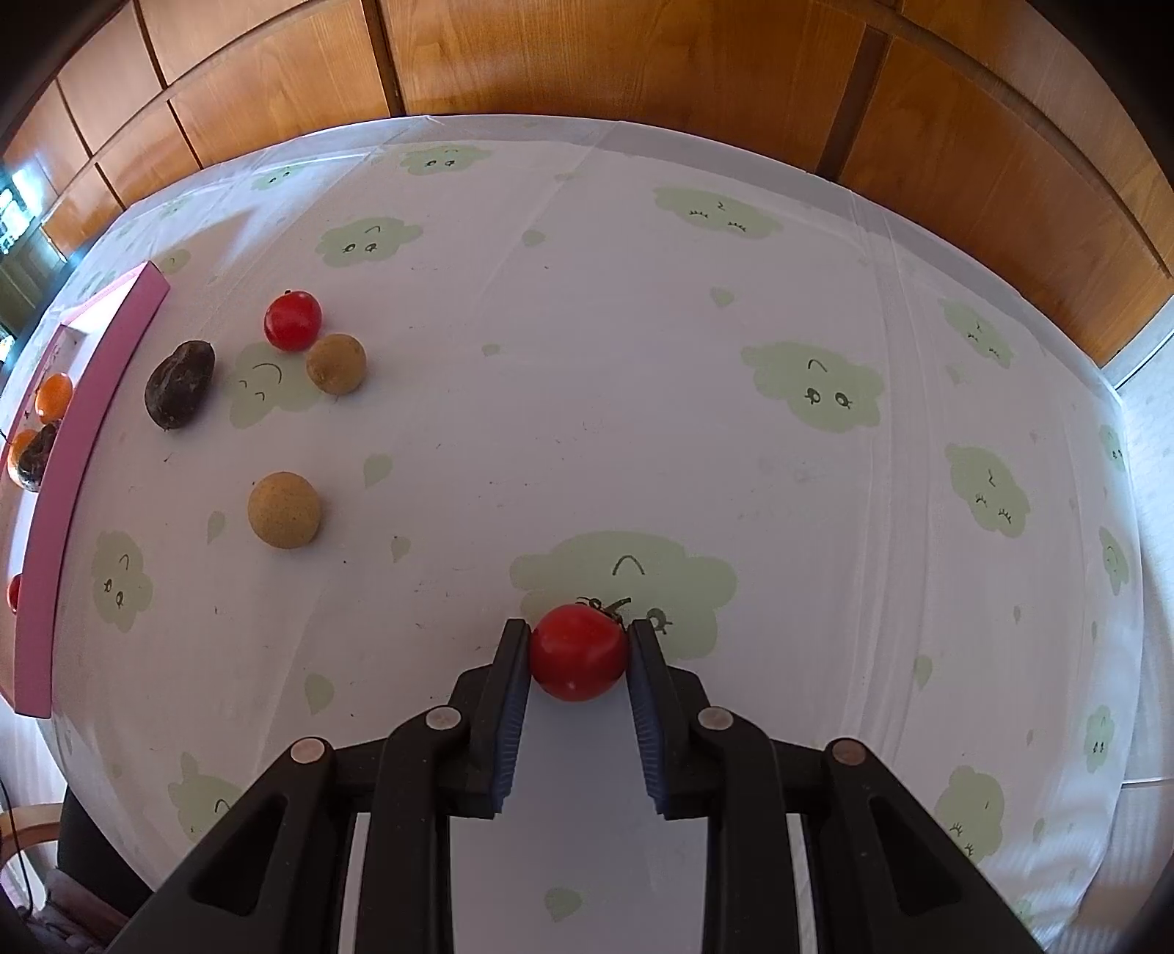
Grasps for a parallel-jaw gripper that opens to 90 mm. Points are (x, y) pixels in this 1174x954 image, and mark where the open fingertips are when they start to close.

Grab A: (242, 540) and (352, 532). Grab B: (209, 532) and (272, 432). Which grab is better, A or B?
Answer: A

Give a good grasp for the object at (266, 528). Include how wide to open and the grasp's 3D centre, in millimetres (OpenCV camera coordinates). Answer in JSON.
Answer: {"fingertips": [[266, 577], [327, 457]], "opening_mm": 48, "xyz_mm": [-98, 2, 134]}

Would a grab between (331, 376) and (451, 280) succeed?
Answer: No

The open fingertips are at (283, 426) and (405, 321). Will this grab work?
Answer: Yes

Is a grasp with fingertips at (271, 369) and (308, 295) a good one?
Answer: Yes

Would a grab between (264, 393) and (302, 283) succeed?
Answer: Yes

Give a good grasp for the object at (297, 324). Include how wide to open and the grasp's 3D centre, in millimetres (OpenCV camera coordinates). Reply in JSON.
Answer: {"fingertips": [[256, 364], [340, 296]], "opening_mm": 49, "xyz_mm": [-126, -82, 163]}

